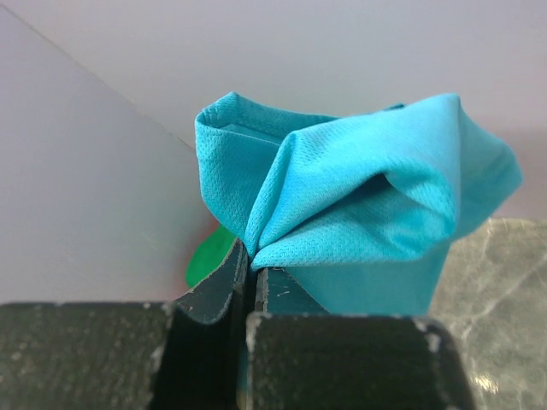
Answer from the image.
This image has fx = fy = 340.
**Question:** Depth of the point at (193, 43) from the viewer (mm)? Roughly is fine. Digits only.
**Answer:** 318

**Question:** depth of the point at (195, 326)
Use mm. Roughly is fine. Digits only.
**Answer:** 42

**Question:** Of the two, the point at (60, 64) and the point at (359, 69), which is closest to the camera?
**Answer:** point at (359, 69)

